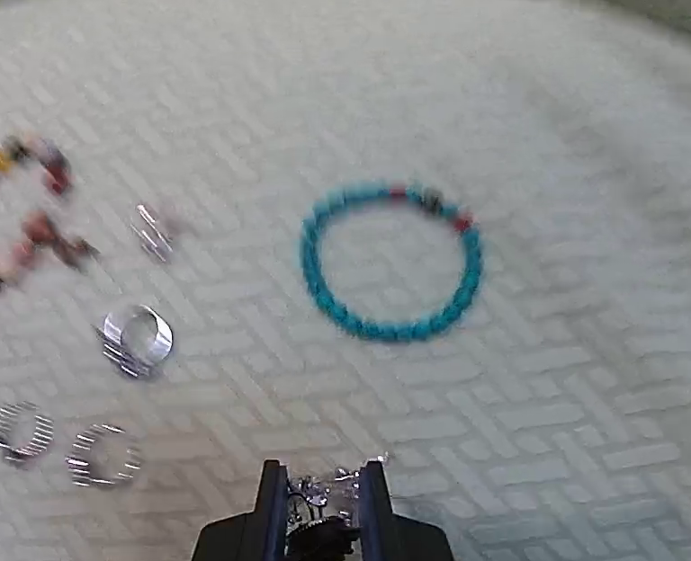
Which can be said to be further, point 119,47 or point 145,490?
point 119,47

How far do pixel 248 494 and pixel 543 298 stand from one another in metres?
0.114

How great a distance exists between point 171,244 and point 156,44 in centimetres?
10.8

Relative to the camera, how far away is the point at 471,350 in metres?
0.176

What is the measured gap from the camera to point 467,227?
0.189 m

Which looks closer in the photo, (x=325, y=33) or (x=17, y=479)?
(x=17, y=479)

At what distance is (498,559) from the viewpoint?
0.501 ft

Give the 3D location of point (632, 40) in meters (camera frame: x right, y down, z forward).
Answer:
(0.128, -0.109, 0.211)

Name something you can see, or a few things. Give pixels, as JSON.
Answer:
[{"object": "multicoloured bead bracelet", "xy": [6, 218]}, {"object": "turquoise bead bracelet", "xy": [393, 262]}, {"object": "silver ring", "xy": [139, 339]}]

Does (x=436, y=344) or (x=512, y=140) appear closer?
(x=436, y=344)

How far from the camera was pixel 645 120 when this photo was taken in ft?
0.644

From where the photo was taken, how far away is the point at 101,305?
7.56 inches

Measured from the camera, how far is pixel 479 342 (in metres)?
0.177

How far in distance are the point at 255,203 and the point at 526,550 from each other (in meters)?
0.149

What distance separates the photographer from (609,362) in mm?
169

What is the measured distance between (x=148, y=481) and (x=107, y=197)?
0.111 meters

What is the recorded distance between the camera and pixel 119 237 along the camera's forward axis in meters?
0.201

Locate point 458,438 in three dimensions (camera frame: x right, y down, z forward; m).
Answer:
(0.035, 0.048, 0.167)
